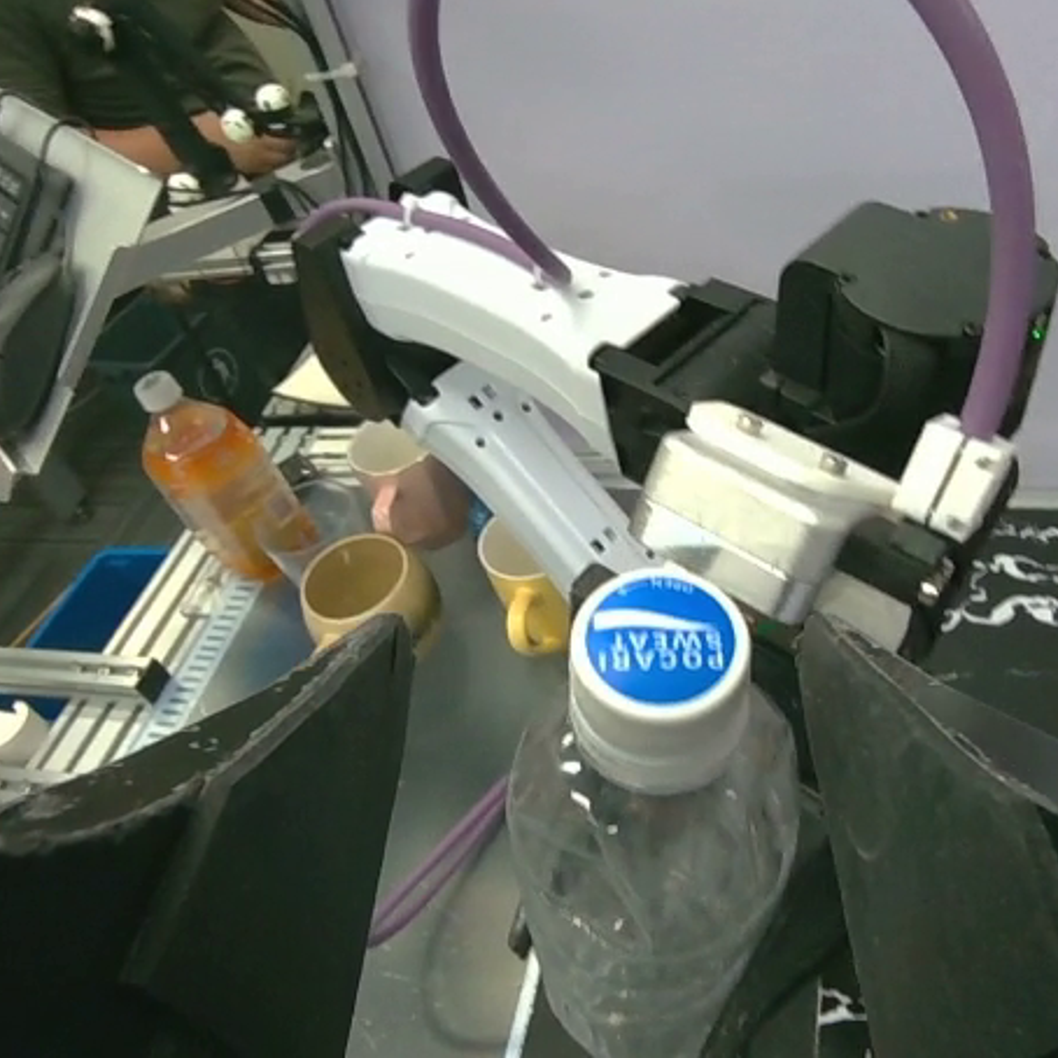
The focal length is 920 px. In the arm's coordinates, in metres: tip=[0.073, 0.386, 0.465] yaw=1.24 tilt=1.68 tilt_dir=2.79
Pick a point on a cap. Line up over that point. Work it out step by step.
Cap: at (658, 651)
Where the gripper would land: (597, 627)
Gap right in the image ≈ 0.010 m
Gap up in the image ≈ -0.007 m
Image right, in the arm's axes = (cos(yaw), sin(yaw)) = (cos(1.24), sin(1.24)) = (0.325, 0.946)
Image up, in the arm's axes = (-sin(yaw), cos(yaw)) = (-0.946, 0.325)
Move = gap right · image right + gap up · image up = 0.010 · (0.325, 0.946) + (-0.007) · (-0.946, 0.325) = (0.010, 0.007) m
New position = tip + move = (0.073, 0.386) + (0.010, 0.007) = (0.083, 0.393) m
Distance to move = √(0.010² + 0.007²) = 0.012 m
Lined up to begin with (within 0.02 m)? 0.012 < 0.02, so yes
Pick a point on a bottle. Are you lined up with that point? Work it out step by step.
Bottle: at (653, 812)
Where the gripper would land: (597, 627)
Gap right in the image ≈ 0.005 m
Gap up in the image ≈ -0.016 m
Image right, in the arm's axes = (cos(yaw), sin(yaw)) = (cos(1.24), sin(1.24)) = (0.325, 0.946)
Image up, in the arm's axes = (-sin(yaw), cos(yaw)) = (-0.946, 0.325)
Move = gap right · image right + gap up · image up = 0.005 · (0.325, 0.946) + (-0.016) · (-0.946, 0.325) = (0.017, 0.000) m
New position = tip + move = (0.073, 0.386) + (0.017, 0.000) = (0.090, 0.386) m
Distance to move = √(0.017² + 0.000²) = 0.017 m
Lined up (within 0.02 m)? 0.017 < 0.02, so yes
